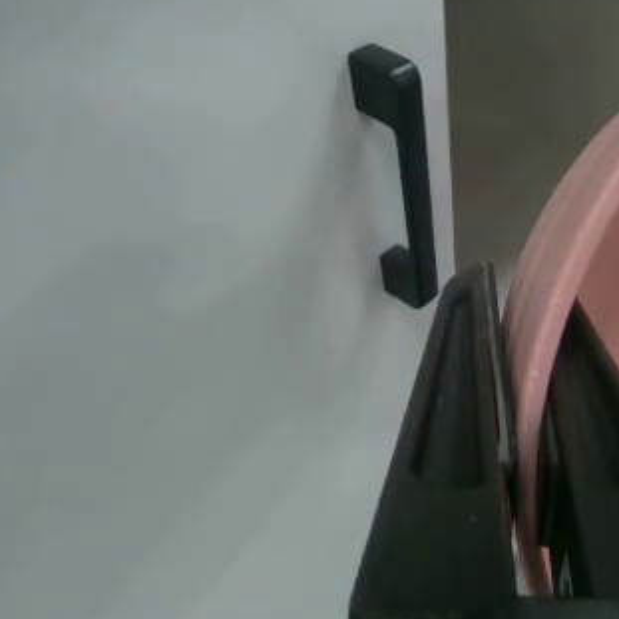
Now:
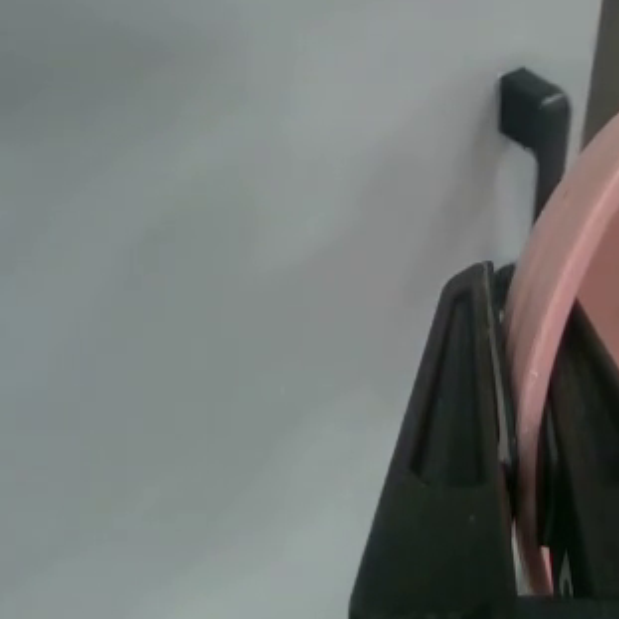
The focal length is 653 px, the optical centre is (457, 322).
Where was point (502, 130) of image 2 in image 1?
[358, 107]
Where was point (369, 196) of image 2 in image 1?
[230, 180]
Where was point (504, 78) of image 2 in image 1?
[352, 55]
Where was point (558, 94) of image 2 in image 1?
[407, 64]
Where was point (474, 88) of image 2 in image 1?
[325, 68]
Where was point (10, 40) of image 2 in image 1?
out of view
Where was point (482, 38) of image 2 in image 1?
[323, 16]
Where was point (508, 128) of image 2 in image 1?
[362, 104]
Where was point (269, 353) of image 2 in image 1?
[149, 351]
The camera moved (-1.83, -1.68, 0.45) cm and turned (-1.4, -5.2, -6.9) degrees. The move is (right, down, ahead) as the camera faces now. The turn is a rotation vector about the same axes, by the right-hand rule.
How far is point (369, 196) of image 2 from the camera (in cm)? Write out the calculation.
Same point in image 1: (230, 180)
Lens distortion: small
Without the rotation = (230, 180) rotated by (1.4, 5.2, 6.9) degrees = (312, 145)
Parallax in x = 312 - 369 = -57 px
Pixels from centre = 312 - 457 = -145 px
Depth = (focal length × move right - pixels from centre × move ahead) / parallax = (653 × (-1.83) - (-145) × 0.45) / (-57) = (-1194.99 - (-65.25)) / (-57) = -1129.74 / (-57) = 19.8 cm
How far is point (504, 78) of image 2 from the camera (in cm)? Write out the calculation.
Same point in image 1: (352, 55)
Lens distortion: small
Without the rotation = (352, 55) rotated by (1.4, 5.2, 6.9) degrees = (445, 31)
Parallax in x = 445 - 504 = -59 px
Pixels from centre = 445 - 457 = -12 px
Depth = (focal length × move right - pixels from centre × move ahead) / parallax = (653 × (-1.83) - (-12) × 0.45) / (-59) = (-1194.99 - (-5.4)) / (-59) = -1189.59 / (-59) = 20.2 cm
